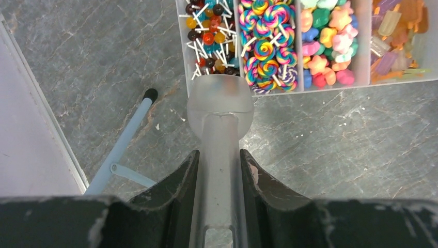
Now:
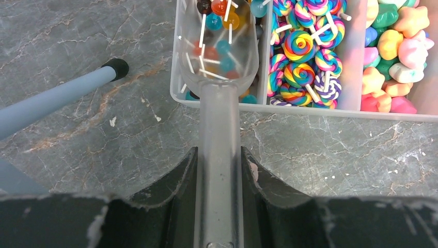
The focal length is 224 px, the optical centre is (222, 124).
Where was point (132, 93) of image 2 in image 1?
[164, 107]
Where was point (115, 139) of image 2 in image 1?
[162, 136]
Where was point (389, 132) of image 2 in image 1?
[337, 98]
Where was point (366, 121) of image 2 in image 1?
[319, 94]
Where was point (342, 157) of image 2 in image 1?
[306, 121]
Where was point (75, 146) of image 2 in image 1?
[140, 145]
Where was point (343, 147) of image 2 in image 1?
[305, 114]
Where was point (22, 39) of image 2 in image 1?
[92, 88]
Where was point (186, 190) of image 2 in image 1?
on the gripper
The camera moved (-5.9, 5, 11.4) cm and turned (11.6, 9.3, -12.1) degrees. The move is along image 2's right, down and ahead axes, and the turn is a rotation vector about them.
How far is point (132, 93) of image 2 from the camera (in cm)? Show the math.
In image 1: (164, 107)
Lens distortion: small
Without the rotation = (164, 107) rotated by (-11.6, -9.3, 12.1) degrees = (124, 136)
Parallax in y = 136 - 93 = 43 px
Pixels from centre = 136 - 124 = 12 px
Depth = (focal length · move down - pixels from centre · move ahead) / parallax = (224 · 5 - 12 · 11.4) / 43 = (1120 - 136.8) / 43 = 983.2 / 43 = 22.9 cm
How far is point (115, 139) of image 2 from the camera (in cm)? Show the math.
In image 1: (162, 136)
Lens distortion: small
Without the rotation = (162, 136) rotated by (-11.6, -9.3, 12.1) degrees = (112, 166)
Parallax in y = 166 - 139 = 27 px
Pixels from centre = 166 - 124 = 42 px
Depth = (focal length · move down - pixels from centre · move ahead) / parallax = (224 · 5 - 42 · 11.4) / 27 = (1120 - 478.8) / 27 = 641.2 / 27 = 23.7 cm
